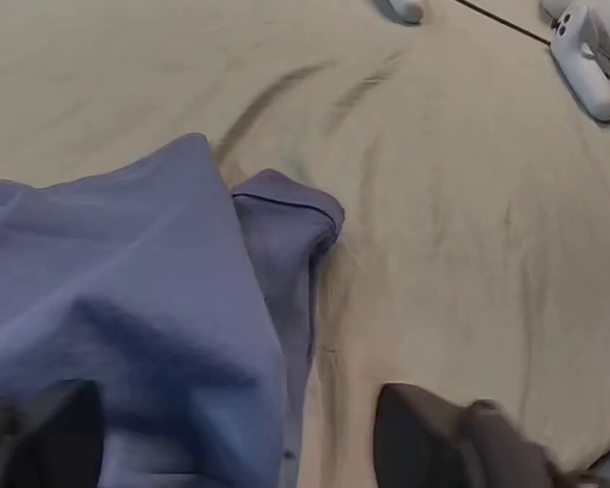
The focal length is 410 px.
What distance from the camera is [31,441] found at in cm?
7.7

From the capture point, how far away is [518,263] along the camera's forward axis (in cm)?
21.0

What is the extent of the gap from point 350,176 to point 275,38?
0.524ft

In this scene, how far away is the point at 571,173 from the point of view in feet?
0.83

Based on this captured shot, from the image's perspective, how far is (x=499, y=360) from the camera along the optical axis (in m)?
0.18

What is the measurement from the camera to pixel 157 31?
1.007 feet

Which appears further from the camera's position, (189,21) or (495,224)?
(189,21)

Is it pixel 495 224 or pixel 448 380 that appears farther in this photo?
pixel 495 224

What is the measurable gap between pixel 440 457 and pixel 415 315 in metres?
0.10

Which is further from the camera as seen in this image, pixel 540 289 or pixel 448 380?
pixel 540 289

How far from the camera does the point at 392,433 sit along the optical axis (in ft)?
0.40

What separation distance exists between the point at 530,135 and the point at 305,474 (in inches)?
10.53

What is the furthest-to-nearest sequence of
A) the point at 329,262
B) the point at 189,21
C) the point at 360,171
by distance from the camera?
the point at 189,21, the point at 360,171, the point at 329,262

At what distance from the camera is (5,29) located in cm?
31.5

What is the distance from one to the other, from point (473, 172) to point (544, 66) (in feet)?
0.65

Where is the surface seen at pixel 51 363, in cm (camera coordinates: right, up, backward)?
(-11.7, -6.0, -16.1)

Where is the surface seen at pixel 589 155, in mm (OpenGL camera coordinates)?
(226, 62, -267)

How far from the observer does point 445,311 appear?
19.2 centimetres

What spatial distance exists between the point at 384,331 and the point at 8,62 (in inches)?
15.05

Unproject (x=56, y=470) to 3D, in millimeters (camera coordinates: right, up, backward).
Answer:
(-65, -65, -87)

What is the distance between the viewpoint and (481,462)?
81 millimetres

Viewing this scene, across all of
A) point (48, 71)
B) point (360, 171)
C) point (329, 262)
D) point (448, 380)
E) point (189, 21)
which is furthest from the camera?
point (189, 21)

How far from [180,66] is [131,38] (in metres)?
0.07
